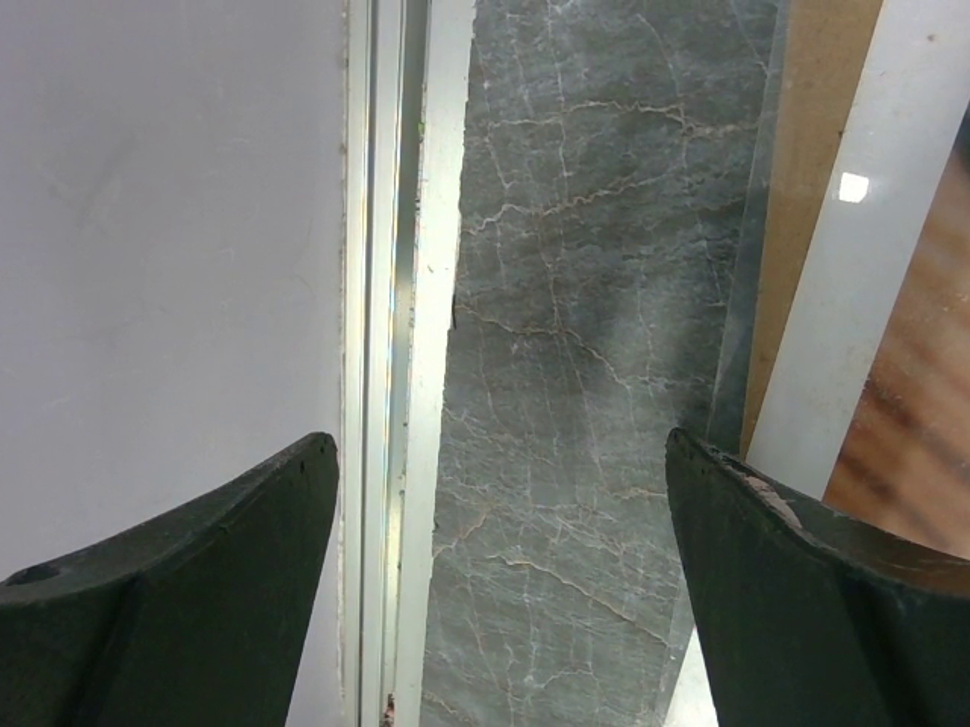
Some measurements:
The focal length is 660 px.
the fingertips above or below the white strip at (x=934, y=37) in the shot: below
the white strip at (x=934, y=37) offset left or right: right: 71 mm
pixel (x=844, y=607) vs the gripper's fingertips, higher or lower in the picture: lower
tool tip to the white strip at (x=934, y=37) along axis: 26 mm
